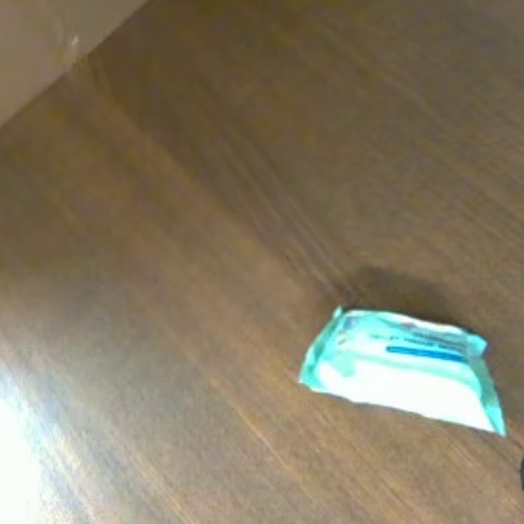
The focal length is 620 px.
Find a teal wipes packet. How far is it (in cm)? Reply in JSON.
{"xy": [387, 359], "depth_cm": 39.1}
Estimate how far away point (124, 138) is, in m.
0.545
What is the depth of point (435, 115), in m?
0.495
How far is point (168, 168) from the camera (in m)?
0.525
